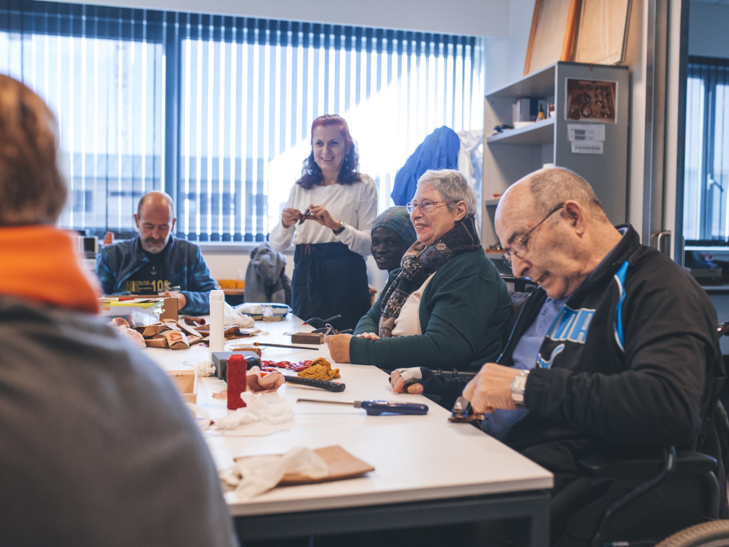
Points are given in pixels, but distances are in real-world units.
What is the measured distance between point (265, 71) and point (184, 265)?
2863 millimetres

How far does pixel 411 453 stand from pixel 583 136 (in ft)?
9.31

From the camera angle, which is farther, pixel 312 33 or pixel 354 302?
pixel 312 33

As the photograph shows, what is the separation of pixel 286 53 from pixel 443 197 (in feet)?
13.1

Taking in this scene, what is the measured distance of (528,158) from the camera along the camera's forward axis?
4400 millimetres

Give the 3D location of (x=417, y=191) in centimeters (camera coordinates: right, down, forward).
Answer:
(19, -30, 223)

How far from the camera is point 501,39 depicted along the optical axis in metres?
5.67

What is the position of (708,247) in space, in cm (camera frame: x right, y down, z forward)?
(336, -26, 590)

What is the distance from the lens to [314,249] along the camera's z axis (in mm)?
3272

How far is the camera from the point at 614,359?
1.25 meters

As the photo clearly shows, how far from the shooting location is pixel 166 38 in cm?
532

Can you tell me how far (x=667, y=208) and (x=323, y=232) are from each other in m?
1.89

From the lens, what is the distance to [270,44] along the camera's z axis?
217 inches

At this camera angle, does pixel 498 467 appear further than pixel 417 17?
No

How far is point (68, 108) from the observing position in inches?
204

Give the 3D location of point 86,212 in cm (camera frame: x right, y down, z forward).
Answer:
(-239, -52, 522)

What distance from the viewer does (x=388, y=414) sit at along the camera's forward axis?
134cm

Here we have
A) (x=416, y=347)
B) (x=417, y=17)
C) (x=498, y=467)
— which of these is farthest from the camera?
(x=417, y=17)

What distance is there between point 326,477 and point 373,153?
5.06m

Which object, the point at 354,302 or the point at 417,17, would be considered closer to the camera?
the point at 354,302

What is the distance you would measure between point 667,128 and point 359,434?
2.92 m

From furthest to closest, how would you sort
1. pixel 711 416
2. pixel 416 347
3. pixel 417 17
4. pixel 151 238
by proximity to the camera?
pixel 417 17, pixel 151 238, pixel 416 347, pixel 711 416

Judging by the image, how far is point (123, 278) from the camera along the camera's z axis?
322 centimetres
